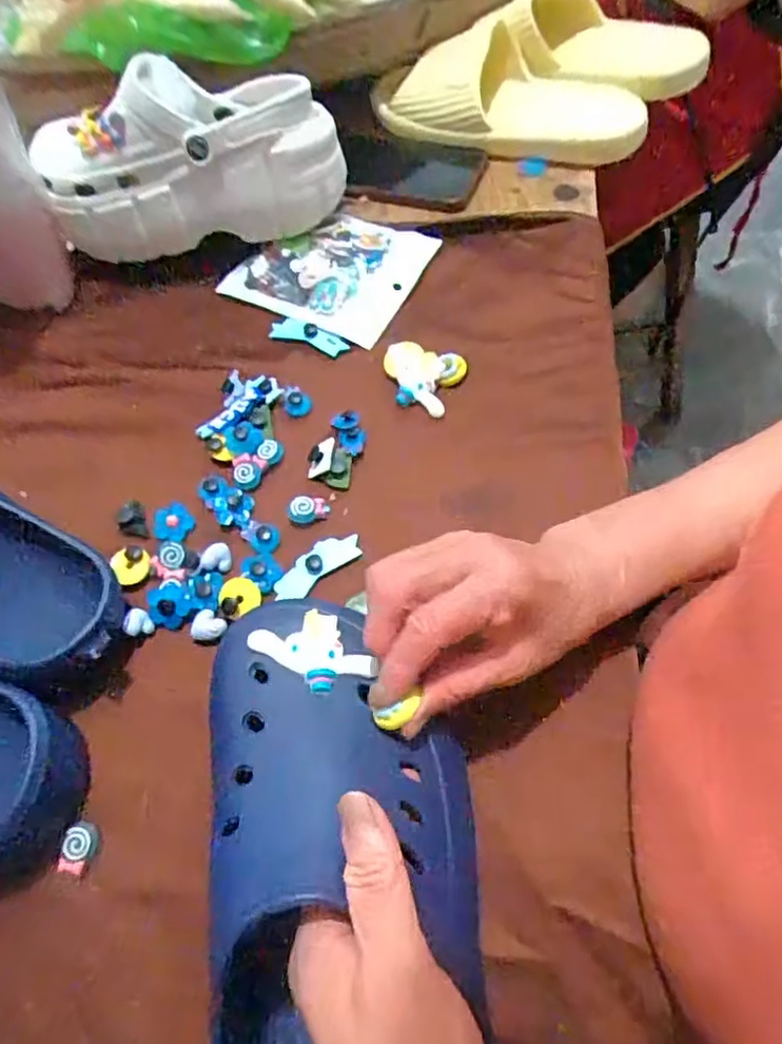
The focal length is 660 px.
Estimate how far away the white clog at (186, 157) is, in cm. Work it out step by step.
Edges: (36, 174), (336, 126)
Physical size ≈ 23.5 cm
Apparent size = √((336 − 36)² + (174 − 126)²) = 304 px
Depth = focal length × physical size / apparent size = 660 × 23.5 / 304 = 51.0 cm
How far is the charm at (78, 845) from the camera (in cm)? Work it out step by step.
Edges: (86, 821), (72, 876)
Physical size ≈ 2.8 cm
Apparent size = √((86 − 72)² + (876 − 821)²) = 57 px
Depth = focal length × physical size / apparent size = 660 × 2.8 / 57 = 32.4 cm
